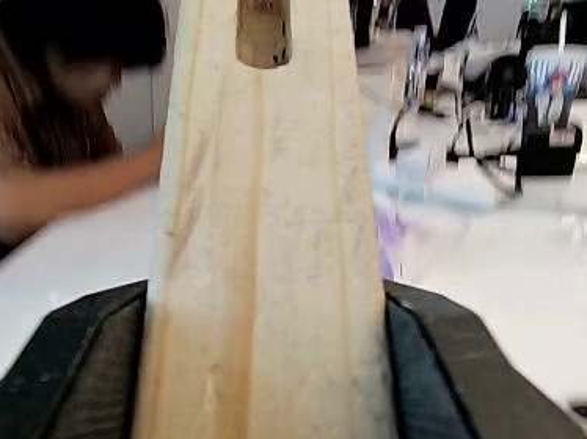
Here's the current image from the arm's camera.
Operator: Point x=185, y=5 and point x=124, y=289: which one is nearer to the camera?
Robot: point x=124, y=289
Operator: Checking: how far is point x=355, y=409 from my camera right now (meters)? Digits only.
Robot: 0.069
Operator: Can you tell how far point x=327, y=351 is from the camera (meters)? Digits only.
Robot: 0.074
Operator: If I drew a straight line from point x=355, y=409 to point x=361, y=384, how long would it be (meters)? Digits only.
Robot: 0.004
Operator: Not the pixel distance, the real one: how far is point x=327, y=351 from point x=187, y=265 (meters)? Digits only.
Robot: 0.028
Operator: What is the true 3D distance from point x=185, y=5 to point x=124, y=289 (meters)? Digits only.
Robot: 0.066
Operator: What depth would a depth sensor at the camera report for point x=361, y=384 (meters)? Digits only.
Robot: 0.071
